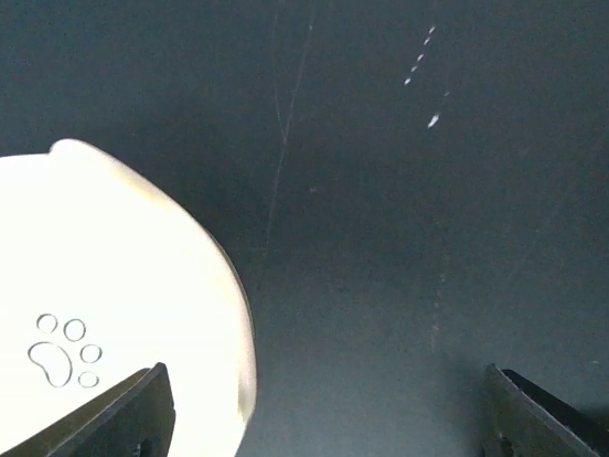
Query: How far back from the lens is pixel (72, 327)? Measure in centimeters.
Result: 15.6 centimeters
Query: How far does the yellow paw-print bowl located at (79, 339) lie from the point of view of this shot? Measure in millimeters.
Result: 156 millimeters
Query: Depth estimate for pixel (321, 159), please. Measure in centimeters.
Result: 18.2 centimeters
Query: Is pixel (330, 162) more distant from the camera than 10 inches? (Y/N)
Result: N
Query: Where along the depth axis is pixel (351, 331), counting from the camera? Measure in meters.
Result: 0.175 meters
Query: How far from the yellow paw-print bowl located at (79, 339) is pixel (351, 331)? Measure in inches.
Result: 4.0 inches
